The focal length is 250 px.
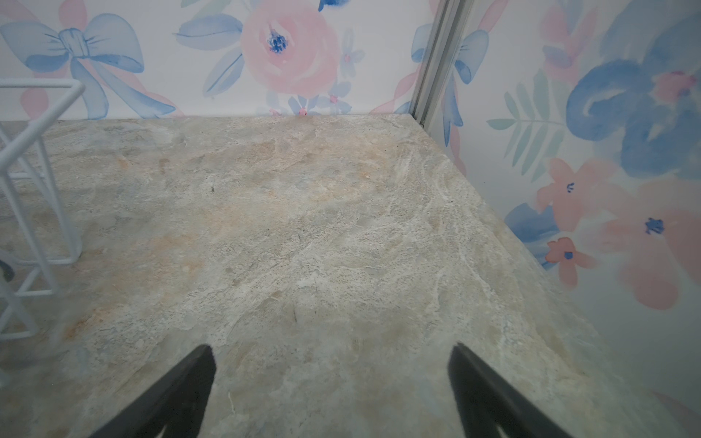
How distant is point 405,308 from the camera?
0.628ft

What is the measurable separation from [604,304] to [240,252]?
0.34 m

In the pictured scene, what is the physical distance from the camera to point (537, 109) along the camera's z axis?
277mm

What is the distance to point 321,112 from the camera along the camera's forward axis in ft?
1.45

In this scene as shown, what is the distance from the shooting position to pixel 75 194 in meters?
0.24

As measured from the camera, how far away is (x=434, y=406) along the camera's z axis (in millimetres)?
152

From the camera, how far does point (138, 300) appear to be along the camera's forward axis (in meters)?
0.18

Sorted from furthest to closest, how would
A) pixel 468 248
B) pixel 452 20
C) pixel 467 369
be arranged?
pixel 452 20
pixel 468 248
pixel 467 369

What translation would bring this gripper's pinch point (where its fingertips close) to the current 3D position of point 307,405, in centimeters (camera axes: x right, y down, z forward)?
(-1.3, 5.3, 5.1)

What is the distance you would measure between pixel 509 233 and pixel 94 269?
1.245 feet

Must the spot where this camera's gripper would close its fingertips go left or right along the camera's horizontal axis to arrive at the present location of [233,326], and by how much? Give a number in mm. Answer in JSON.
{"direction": "left", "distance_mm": 67}

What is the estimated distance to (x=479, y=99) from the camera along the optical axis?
1.153ft

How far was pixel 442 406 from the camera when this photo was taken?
152mm

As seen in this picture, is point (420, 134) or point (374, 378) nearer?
point (374, 378)

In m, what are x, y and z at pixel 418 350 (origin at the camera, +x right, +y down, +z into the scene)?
(0.061, 0.087, 0.172)

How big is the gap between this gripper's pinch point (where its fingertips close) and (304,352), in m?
0.08

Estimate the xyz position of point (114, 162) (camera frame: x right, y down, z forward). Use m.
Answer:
(-0.247, -0.060, 0.280)

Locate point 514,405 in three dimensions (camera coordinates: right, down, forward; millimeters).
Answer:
(47, 45, 63)

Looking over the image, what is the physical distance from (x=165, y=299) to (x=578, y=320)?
325 millimetres

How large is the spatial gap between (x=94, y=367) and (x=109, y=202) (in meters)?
0.15

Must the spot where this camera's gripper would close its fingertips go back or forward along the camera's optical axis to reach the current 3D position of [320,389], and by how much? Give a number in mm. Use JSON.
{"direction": "forward", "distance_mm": 57}

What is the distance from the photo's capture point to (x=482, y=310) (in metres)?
0.20

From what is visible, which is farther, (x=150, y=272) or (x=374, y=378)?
(x=150, y=272)

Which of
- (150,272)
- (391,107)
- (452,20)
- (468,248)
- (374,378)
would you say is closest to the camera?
(374,378)

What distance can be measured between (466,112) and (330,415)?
411 mm

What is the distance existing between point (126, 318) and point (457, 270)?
0.26 metres

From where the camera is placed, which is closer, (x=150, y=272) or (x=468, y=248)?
(x=150, y=272)
